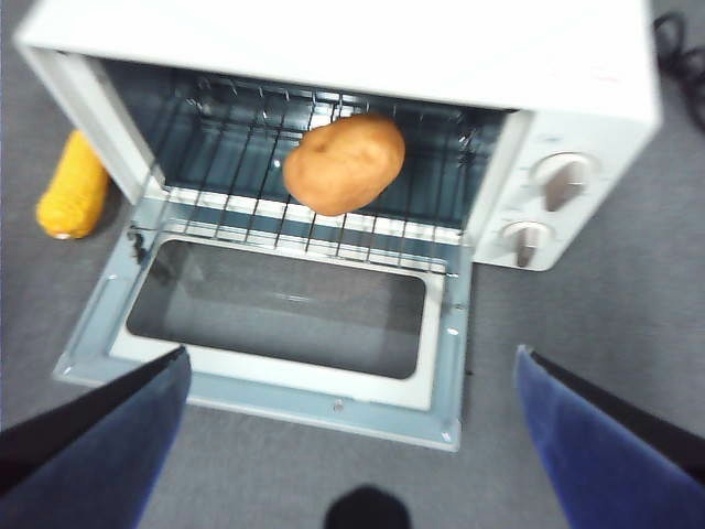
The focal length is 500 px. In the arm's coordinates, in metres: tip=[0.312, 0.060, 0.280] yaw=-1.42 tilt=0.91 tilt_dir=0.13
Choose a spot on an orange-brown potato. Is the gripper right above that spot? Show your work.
Orange-brown potato: pixel (343, 164)
Going straight down, the gripper lands at: (345, 488)
Gap right in the image ≈ -0.008 m
Gap up in the image ≈ 0.180 m
Image right, in the arm's axes = (cos(yaw), sin(yaw)) = (cos(-1.42), sin(-1.42)) = (0.150, -0.989)
Image up, in the arm's axes = (-sin(yaw), cos(yaw)) = (0.989, 0.150)
Move = gap right × image right + gap up × image up = -0.008 × (0.150, -0.989) + 0.180 × (0.989, 0.150) = (0.177, 0.035) m
Target = tip + move = (0.312, 0.060) + (0.177, 0.035) = (0.489, 0.095) m
Distance to move = √(0.177² + 0.035²) = 0.180 m
Lined up (within 0.02 m)? 0.180 ≥ 0.02, so no
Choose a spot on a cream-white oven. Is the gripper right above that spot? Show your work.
Cream-white oven: pixel (332, 45)
Going straight down, the gripper lands at: (345, 488)
Gap right in the image ≈ -0.016 m
Gap up in the image ≈ 0.203 m
Image right, in the arm's axes = (cos(yaw), sin(yaw)) = (cos(-1.42), sin(-1.42)) = (0.150, -0.989)
Image up, in the arm's axes = (-sin(yaw), cos(yaw)) = (0.989, 0.150)
Move = gap right × image right + gap up × image up = -0.016 × (0.150, -0.989) + 0.203 × (0.989, 0.150) = (0.198, 0.046) m
Target = tip + move = (0.312, 0.060) + (0.198, 0.046) = (0.510, 0.106) m
Distance to move = √(0.198² + 0.046²) = 0.203 m
Lined up (within 0.02 m)? 0.203 ≥ 0.02, so no
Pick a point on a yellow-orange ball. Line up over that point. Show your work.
Yellow-orange ball: pixel (73, 187)
Going straight down, the gripper lands at: (345, 488)
Gap right in the image ≈ -0.241 m
Gap up in the image ≈ 0.231 m
Image right, in the arm's axes = (cos(yaw), sin(yaw)) = (cos(-1.42), sin(-1.42)) = (0.150, -0.989)
Image up, in the arm's axes = (-sin(yaw), cos(yaw)) = (0.989, 0.150)
Move = gap right × image right + gap up × image up = -0.241 × (0.150, -0.989) + 0.231 × (0.989, 0.150) = (0.192, 0.273) m
Target = tip + move = (0.312, 0.060) + (0.192, 0.273) = (0.504, 0.333) m
Distance to move = √(0.192² + 0.273²) = 0.334 m
Lined up already (within 0.02 m)? 0.334 ≥ 0.02, so no
